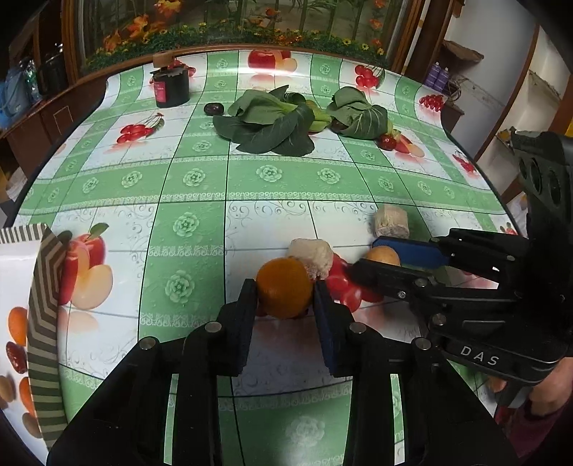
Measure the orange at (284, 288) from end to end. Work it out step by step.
Physical span ≈ 3.3 cm
Endpoints: (280, 257), (289, 318)
Apparent span = sqrt((289 - 280)^2 + (318 - 257)^2) = 62 px
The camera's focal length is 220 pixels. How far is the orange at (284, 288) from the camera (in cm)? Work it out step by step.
Distance = focal length * physical span / apparent span = 220 * 3.3 / 62 = 11.7 cm
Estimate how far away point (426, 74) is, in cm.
89.0
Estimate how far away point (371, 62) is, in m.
0.890
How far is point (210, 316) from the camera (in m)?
0.122
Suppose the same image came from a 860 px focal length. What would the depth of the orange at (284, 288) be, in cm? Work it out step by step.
Distance = focal length * physical span / apparent span = 860 * 3.3 / 62 = 45.8 cm
